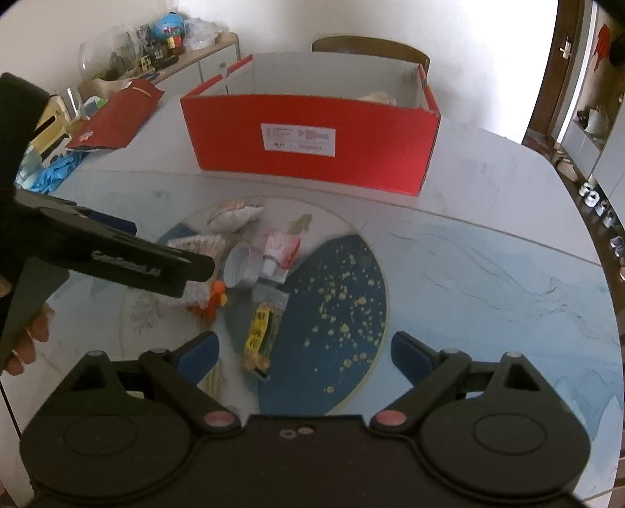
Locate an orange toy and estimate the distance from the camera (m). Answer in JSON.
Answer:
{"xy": [212, 301], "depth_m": 0.226}

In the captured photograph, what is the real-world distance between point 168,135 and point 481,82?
1.119 metres

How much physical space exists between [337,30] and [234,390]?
119.5 centimetres

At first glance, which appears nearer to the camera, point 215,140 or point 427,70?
point 215,140

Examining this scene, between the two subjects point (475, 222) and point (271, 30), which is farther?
point (271, 30)

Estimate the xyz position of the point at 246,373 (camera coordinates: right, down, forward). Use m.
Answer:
(-0.045, 0.078, 0.201)

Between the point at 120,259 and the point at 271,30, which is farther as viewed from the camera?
the point at 271,30

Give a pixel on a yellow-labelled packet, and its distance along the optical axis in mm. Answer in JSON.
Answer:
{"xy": [261, 331], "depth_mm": 200}

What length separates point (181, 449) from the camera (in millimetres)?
44

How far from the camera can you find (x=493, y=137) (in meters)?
0.405

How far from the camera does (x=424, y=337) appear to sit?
211 mm

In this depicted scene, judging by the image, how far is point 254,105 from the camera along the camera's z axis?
0.844ft

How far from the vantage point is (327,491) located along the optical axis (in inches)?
1.49

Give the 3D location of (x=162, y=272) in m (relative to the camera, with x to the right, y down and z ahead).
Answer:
(-0.066, 0.002, 0.121)

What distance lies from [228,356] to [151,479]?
0.591 feet

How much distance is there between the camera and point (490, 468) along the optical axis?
0.035m

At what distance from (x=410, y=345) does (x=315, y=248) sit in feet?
0.557

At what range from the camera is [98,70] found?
593 millimetres

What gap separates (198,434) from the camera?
5.2 cm
